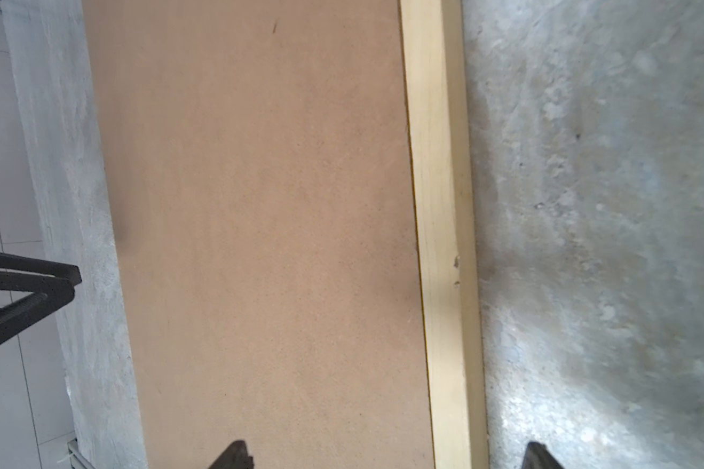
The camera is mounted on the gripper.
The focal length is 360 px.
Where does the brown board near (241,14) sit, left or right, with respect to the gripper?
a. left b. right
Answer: a. left
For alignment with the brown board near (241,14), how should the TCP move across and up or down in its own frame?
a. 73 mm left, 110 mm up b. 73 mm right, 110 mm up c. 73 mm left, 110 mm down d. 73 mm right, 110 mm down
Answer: a. 73 mm left, 110 mm up
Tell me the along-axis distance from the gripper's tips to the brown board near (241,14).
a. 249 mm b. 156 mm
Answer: b. 156 mm
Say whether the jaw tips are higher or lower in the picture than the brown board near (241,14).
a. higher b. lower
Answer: b. lower
